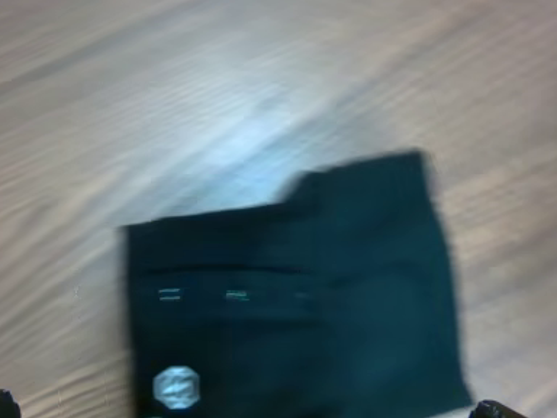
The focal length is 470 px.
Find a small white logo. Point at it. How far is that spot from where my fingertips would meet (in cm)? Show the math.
Where the fingertips would meet: pixel (240, 417), depth ≈ 9.5 cm
Small white logo: pixel (177, 380), depth ≈ 32.3 cm
Forward = object depth - fingertip depth = 32.3 - 9.5 = 22.8 cm
Right of the fingertips ≈ -4.5 cm
Down from the fingertips ≈ 5.6 cm
Distance = √(forward² + right² + down²) = √(22.8² + (-4.5)² + 5.6²) = 23.9 cm
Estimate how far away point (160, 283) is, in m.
0.33
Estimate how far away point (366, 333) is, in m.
0.34
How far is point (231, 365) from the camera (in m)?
0.32
